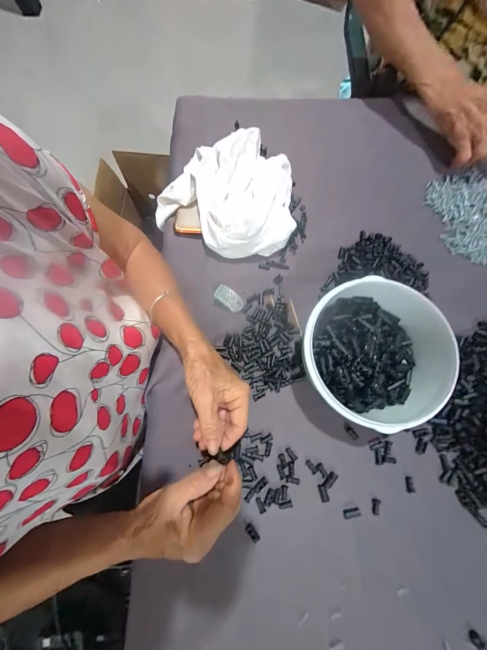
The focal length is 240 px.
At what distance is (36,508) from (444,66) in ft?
2.31

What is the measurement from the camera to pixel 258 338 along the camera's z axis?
1.119 ft

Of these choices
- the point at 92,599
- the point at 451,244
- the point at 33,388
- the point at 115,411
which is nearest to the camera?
the point at 33,388

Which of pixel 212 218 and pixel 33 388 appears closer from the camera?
pixel 33 388

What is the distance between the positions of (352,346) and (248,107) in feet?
1.48

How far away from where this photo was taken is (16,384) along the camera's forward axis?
0.16 m

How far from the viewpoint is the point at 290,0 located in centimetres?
126.8

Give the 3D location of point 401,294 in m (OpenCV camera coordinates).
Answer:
(0.185, -0.036, 0.284)

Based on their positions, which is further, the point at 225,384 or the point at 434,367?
the point at 434,367

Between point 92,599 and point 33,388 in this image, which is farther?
point 92,599

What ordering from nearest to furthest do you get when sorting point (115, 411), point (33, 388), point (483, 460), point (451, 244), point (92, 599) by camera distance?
point (33, 388) < point (115, 411) < point (483, 460) < point (451, 244) < point (92, 599)

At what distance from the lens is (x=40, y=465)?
183mm

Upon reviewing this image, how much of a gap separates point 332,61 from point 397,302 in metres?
1.85

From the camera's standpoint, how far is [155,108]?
95.7cm

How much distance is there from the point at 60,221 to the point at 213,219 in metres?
0.18

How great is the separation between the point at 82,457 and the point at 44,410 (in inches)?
2.77

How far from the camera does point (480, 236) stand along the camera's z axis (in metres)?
0.36

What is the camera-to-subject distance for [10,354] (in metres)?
0.16

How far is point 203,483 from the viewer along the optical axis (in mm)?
230

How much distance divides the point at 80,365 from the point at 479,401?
44.0 centimetres

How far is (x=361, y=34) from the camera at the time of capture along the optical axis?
0.43 m

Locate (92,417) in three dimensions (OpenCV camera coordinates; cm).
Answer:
(-14.1, 8.7, 22.7)

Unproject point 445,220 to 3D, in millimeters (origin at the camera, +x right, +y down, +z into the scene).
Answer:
(311, -161, 374)
